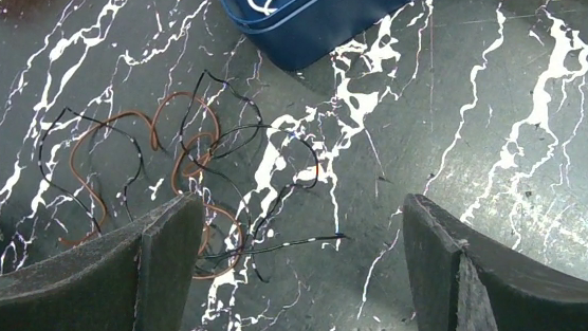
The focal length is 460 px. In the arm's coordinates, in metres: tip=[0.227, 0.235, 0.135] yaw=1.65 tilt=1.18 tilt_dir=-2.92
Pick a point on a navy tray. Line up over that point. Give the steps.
Navy tray: pixel (330, 2)
Where the gripper would land: (378, 236)
Error right in the image: about -0.011 m
Error up in the image: about 0.124 m
Image right, in the arm's axes = (cos(yaw), sin(yaw)) = (cos(1.65), sin(1.65)) = (-0.079, 0.997)
Image up, in the arm's axes = (-sin(yaw), cos(yaw)) = (-0.997, -0.079)
Move = error right * image right + error up * image up = -0.011 * (-0.079, 0.997) + 0.124 * (-0.997, -0.079) = (-0.123, -0.021) m
Goal = tip + move = (0.227, 0.235) + (-0.123, -0.021) = (0.104, 0.214) m
Length of the move = sqrt((-0.123)^2 + (-0.021)^2) = 0.125 m
Lined up before moving (within 0.02 m)? 0.125 >= 0.02, so no
